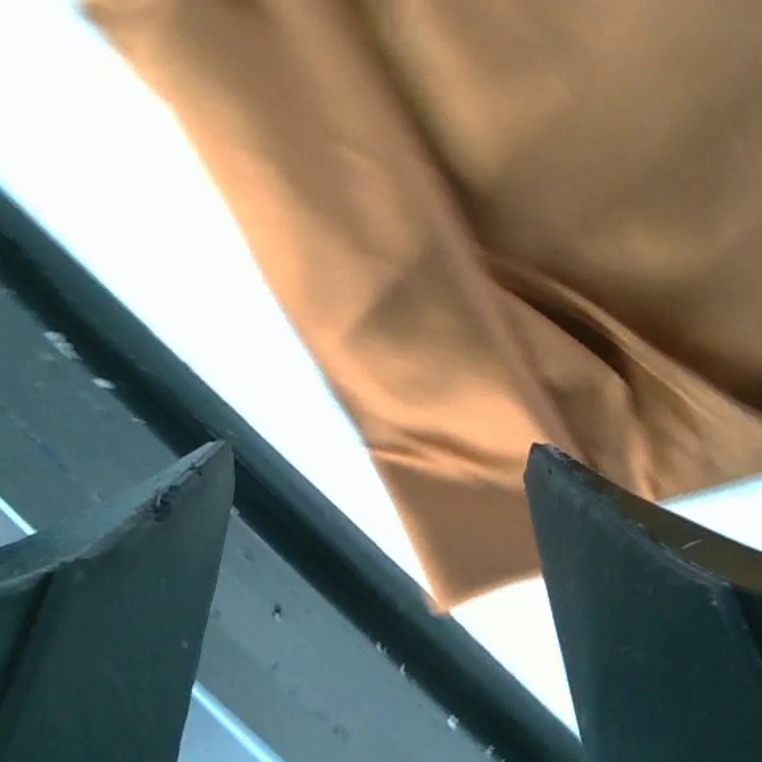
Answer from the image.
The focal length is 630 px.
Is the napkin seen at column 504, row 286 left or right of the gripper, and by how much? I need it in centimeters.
3.6 cm right.
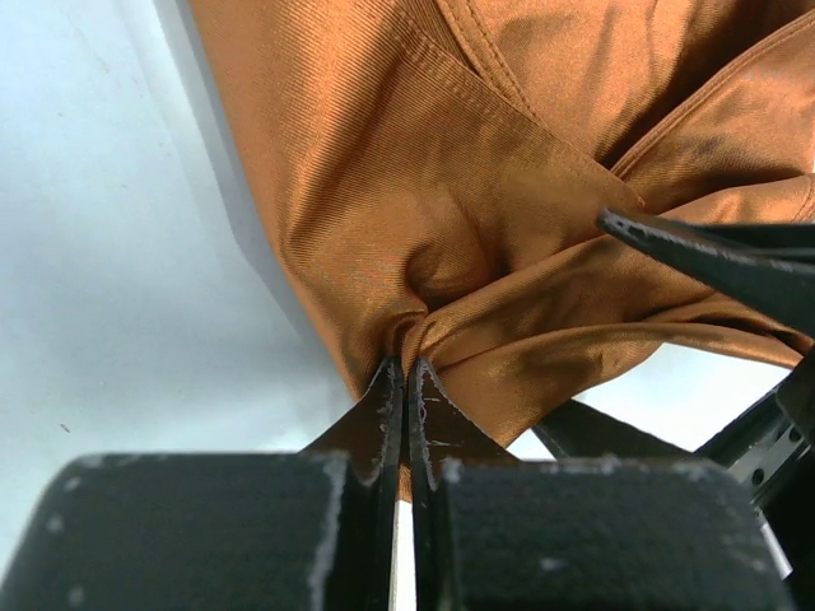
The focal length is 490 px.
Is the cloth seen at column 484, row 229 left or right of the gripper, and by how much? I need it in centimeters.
2.4 cm right.
